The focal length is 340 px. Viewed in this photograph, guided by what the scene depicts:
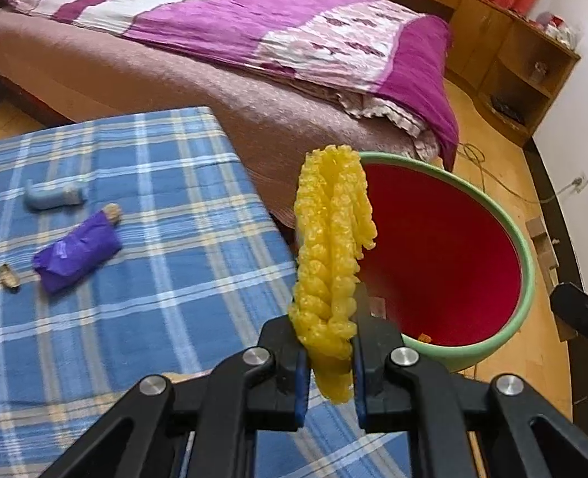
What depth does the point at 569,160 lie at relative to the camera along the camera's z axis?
1.320 metres

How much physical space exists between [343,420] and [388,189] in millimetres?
273

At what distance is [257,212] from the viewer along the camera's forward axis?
12.53 inches

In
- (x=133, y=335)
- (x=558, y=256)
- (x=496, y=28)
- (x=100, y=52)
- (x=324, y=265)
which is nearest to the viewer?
(x=324, y=265)

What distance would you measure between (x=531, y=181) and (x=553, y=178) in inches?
7.62

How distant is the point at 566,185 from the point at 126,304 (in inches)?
73.52

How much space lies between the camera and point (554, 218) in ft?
4.381

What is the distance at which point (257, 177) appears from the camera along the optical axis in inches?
29.21

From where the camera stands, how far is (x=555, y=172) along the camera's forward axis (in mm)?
1440

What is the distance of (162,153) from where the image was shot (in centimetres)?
34.2

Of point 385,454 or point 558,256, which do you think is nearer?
point 385,454

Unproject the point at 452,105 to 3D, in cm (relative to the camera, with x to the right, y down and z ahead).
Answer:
(110.4, -93.2, 207.3)

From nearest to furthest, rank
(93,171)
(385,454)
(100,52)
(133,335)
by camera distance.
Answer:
(385,454) < (133,335) < (93,171) < (100,52)

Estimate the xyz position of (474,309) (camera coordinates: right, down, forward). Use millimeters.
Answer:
(207, 87, 352)

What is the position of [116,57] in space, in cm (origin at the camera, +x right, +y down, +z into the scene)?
(-48.3, -44.9, 71.0)

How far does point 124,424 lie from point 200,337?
0.575 feet

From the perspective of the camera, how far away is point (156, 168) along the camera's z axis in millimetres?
326

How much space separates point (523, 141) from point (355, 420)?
2391 millimetres

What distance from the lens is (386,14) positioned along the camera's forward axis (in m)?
1.277

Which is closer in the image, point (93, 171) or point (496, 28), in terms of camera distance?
point (93, 171)

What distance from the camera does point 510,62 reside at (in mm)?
1813

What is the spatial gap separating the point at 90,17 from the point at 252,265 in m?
1.068

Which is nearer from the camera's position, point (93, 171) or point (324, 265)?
point (324, 265)
